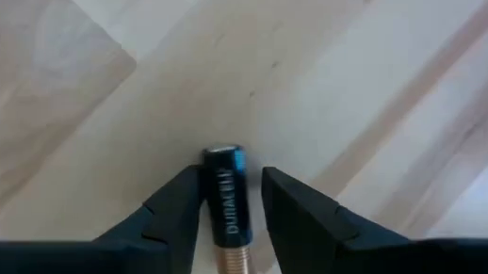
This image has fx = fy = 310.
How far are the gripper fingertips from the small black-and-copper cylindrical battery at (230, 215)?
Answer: 2.2 centimeters
